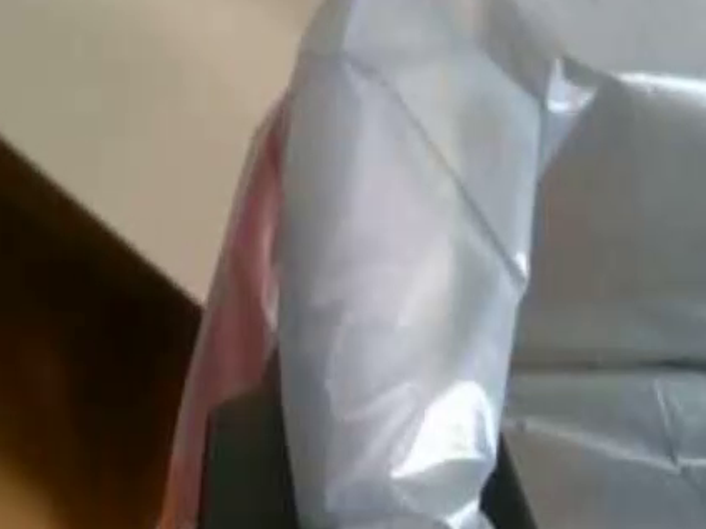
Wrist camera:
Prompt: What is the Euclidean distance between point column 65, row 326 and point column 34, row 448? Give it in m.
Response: 0.115

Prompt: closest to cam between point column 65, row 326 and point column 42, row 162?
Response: point column 42, row 162

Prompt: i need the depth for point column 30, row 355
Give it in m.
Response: 0.585

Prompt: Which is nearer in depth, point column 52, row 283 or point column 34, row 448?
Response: point column 34, row 448

